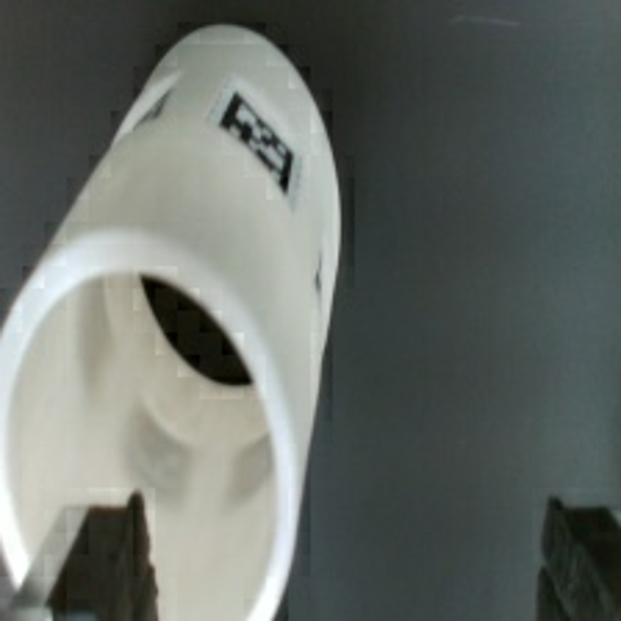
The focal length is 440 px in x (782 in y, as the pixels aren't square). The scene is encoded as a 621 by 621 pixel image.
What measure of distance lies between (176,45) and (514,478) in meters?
0.181

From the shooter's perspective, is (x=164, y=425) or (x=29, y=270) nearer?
(x=164, y=425)

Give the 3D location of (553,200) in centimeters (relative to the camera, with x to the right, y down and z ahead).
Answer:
(9.7, -2.4, 17.9)

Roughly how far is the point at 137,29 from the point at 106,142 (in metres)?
0.028

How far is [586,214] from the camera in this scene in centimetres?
18.0

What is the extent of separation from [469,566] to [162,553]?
153 mm

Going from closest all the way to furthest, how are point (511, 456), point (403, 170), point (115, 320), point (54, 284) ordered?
point (54, 284) < point (115, 320) < point (403, 170) < point (511, 456)

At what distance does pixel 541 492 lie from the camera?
208 mm

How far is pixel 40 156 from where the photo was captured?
173 millimetres

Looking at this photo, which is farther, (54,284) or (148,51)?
(148,51)

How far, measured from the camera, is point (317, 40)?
0.165 meters

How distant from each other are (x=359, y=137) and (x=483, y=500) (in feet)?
0.377

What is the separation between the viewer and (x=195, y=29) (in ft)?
0.536

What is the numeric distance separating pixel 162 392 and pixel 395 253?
9.8cm

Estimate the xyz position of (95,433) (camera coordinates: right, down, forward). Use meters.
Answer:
(-0.064, 0.021, 0.128)

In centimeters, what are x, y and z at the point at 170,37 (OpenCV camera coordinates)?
(-5.4, -5.6, 16.4)

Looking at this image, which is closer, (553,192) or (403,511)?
(553,192)

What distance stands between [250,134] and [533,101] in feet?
0.379

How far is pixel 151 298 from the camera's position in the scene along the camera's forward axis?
0.590 ft

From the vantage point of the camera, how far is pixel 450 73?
0.551 feet

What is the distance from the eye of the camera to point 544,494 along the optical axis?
0.683ft

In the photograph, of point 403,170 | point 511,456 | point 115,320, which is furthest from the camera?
point 511,456

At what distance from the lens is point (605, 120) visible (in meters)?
0.172
